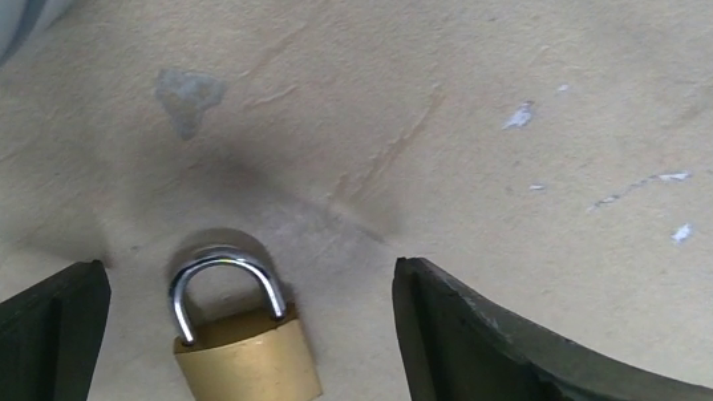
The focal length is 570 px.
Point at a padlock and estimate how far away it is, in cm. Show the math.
Position in the image: (243, 356)
Edge pixels: (175, 353), (296, 313)
Apparent size = √((296 - 175)² + (353 - 313)²) = 127 px
Physical size ≈ 3.6 cm
Distance = focal length × physical size / apparent size = 570 × 3.6 / 127 = 16.2 cm
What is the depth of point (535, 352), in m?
0.087
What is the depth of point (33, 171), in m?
0.142
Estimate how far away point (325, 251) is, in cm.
16.1
